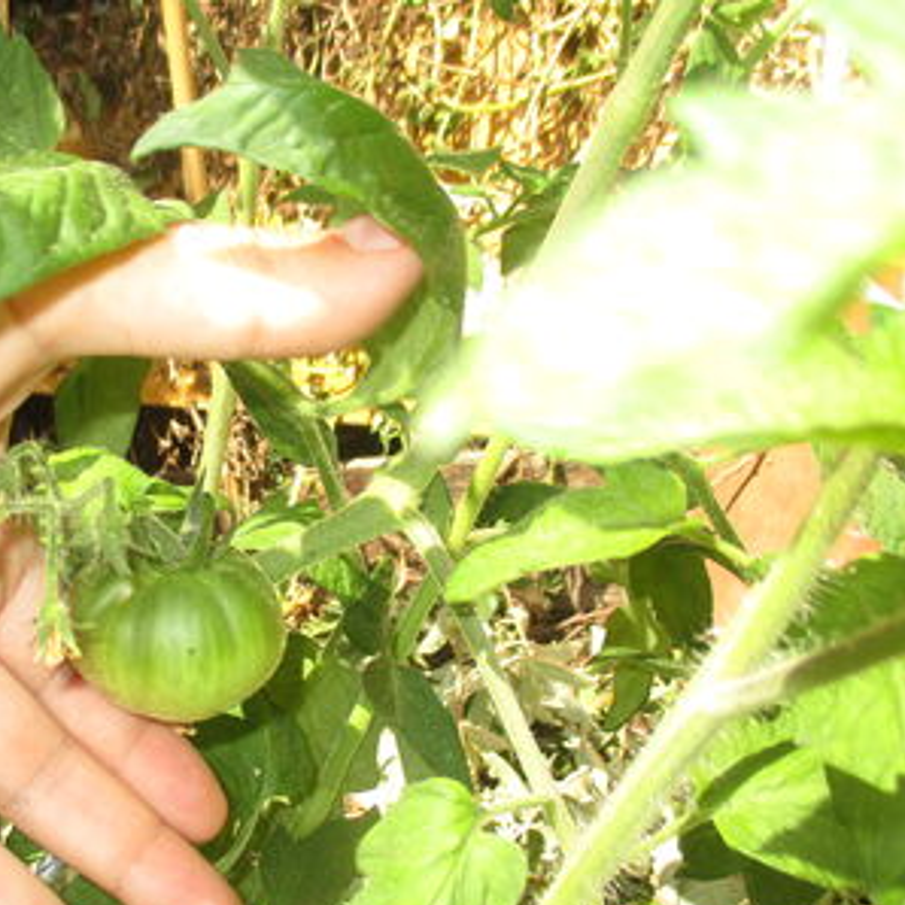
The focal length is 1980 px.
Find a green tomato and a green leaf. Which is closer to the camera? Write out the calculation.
Green tomato: at (180, 636), depth ≈ 36.3 cm
Green leaf: at (350, 174), depth ≈ 29.8 cm
Comparison: 29.8 < 36.3
Closer: green leaf
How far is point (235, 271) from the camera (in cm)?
32.9
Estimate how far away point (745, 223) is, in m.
0.191
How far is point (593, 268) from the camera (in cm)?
19.5
